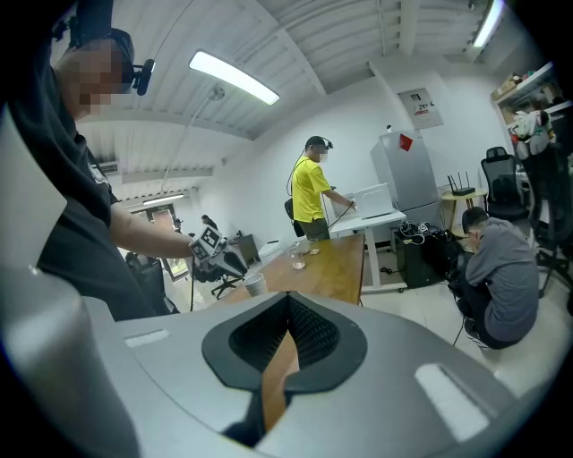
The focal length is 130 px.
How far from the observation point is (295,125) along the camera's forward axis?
209.3 cm

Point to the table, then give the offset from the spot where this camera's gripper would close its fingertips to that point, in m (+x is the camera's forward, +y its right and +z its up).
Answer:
[332,267], offset (0.462, 0.201, -0.137)

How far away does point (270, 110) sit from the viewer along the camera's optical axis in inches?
80.78

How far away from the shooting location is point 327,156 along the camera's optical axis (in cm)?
197.9

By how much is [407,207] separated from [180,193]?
5715 millimetres

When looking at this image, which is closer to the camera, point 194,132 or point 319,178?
point 319,178

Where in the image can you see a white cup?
(254, 283)

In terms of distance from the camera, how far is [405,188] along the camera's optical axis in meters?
1.125

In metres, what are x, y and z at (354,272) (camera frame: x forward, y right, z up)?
(0.473, 0.250, -0.181)

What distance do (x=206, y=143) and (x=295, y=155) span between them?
74.85 inches

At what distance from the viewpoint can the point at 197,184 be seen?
164.79 inches

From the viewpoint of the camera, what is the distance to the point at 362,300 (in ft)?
3.699

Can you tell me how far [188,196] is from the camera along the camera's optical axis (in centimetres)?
433.1

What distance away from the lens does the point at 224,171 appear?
131.68 inches

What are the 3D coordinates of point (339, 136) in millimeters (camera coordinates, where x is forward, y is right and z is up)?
(1795, 787, 1371)

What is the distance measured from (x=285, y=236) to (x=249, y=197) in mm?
1255

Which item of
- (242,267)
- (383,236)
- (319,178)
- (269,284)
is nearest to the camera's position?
(242,267)

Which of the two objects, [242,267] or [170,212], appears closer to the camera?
[242,267]

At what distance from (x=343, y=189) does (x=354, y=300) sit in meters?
1.937
